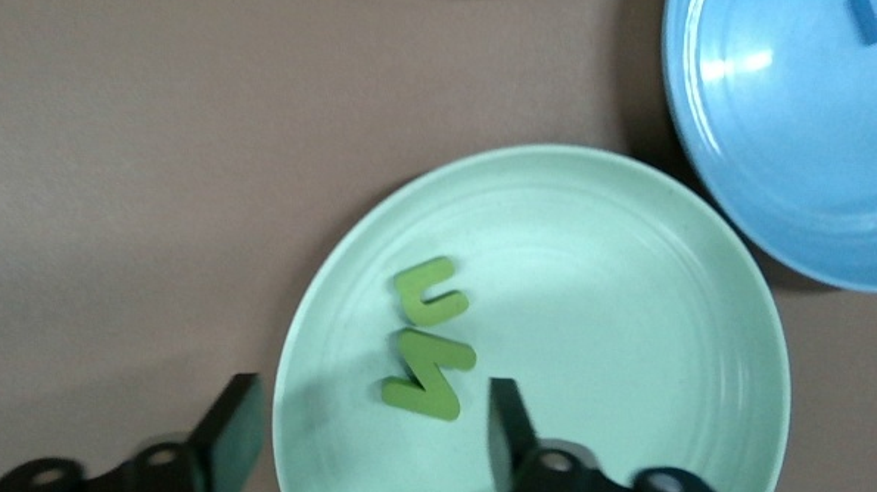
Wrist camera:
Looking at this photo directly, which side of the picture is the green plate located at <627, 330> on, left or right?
Right

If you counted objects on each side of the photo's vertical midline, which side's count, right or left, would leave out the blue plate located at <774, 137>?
Left

